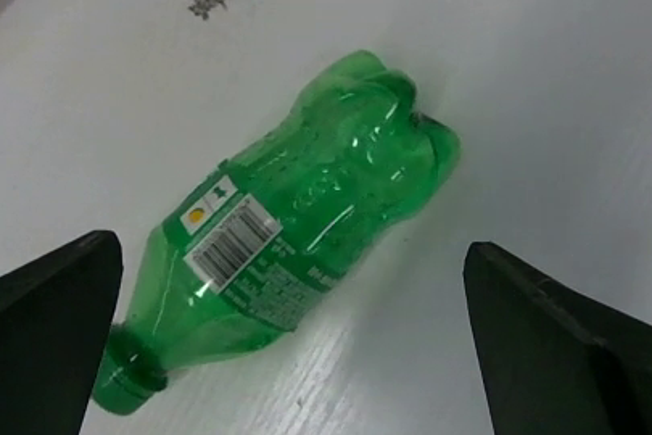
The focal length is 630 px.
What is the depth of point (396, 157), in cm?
21.6
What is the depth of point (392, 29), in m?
0.270
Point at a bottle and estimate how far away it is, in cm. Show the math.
Pixel: (288, 213)
Edge pixels: (95, 400), (414, 97)
Span in the image = √((414 − 95)² + (400 − 97)²) = 440 px
Physical span ≈ 15.6 cm
Distance = focal length × physical span / span in the image = 630 × 15.6 / 440 = 22.3 cm
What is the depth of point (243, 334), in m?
0.219
